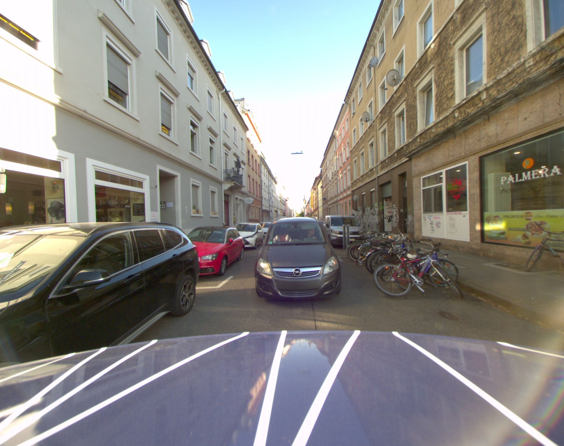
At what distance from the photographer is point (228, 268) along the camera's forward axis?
279 inches

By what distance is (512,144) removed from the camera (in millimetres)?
5687

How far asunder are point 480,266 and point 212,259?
7.82 m

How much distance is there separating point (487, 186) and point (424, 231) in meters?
3.62

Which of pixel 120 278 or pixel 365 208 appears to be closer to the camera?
pixel 120 278

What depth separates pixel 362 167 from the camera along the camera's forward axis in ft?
66.1

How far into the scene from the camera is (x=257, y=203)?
1212 inches

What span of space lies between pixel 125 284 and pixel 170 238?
4.55 ft

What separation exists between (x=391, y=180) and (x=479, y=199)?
23.4 ft

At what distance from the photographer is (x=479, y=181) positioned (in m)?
6.83

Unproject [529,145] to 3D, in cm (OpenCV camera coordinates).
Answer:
(616, -193, 528)

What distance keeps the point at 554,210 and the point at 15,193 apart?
21.8 m

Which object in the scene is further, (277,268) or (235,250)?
(235,250)

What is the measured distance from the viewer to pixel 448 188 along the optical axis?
32.5ft

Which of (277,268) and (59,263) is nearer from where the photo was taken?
(59,263)

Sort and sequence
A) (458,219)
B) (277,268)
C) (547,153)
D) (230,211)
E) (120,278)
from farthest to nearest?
(230,211) → (458,219) → (547,153) → (277,268) → (120,278)

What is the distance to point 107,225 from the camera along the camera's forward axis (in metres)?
8.52

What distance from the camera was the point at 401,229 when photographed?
41.8 ft

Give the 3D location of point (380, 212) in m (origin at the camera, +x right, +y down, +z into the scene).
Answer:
(7.26, -0.76, 15.81)

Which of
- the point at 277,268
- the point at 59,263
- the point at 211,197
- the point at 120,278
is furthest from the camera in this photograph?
the point at 211,197

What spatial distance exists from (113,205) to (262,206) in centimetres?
2586

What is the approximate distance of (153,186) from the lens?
355 inches

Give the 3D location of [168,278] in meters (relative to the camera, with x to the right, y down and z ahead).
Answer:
(-1.70, 0.83, 3.27)
